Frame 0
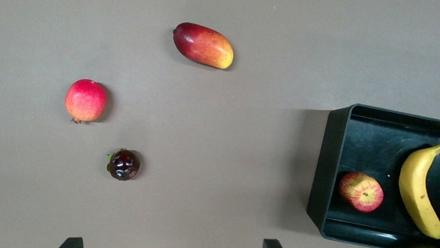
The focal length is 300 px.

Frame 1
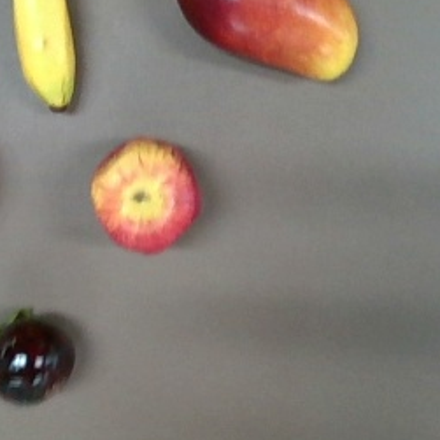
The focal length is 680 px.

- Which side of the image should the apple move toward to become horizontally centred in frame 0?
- Left.
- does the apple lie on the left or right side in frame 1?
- Left.
